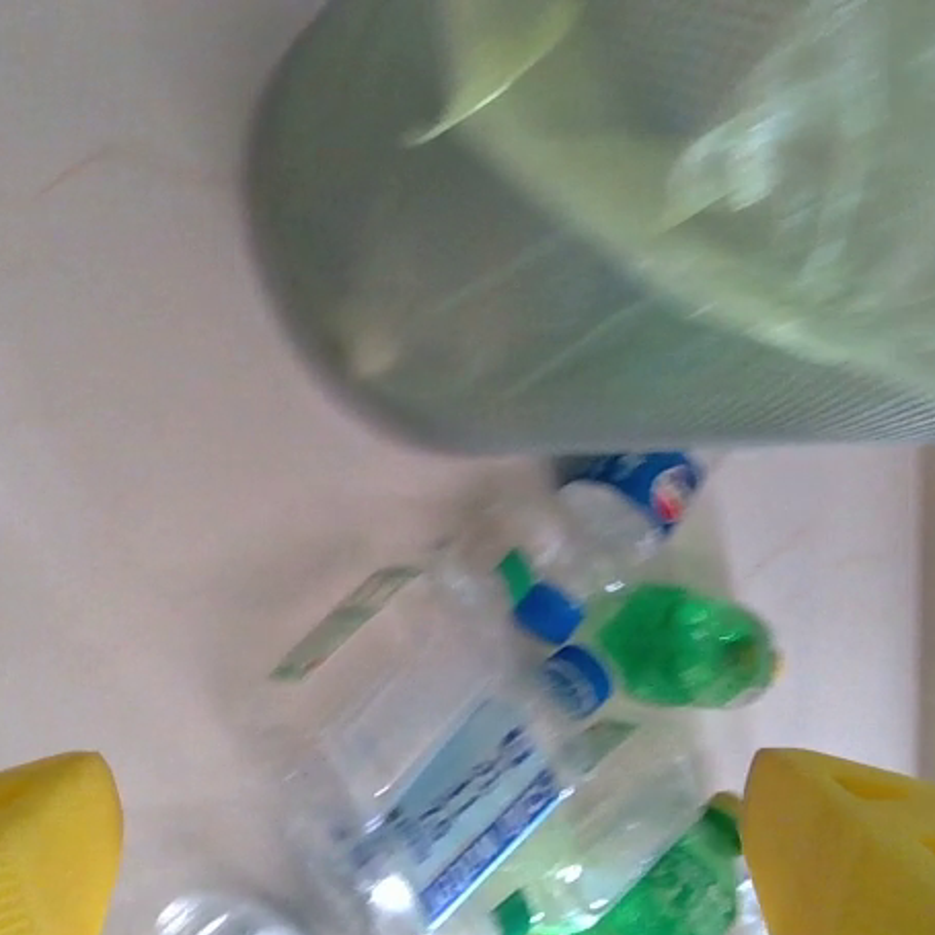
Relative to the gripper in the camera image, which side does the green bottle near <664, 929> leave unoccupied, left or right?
Left
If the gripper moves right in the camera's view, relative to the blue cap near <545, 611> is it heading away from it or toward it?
Toward it
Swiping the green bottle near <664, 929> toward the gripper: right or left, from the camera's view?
Left
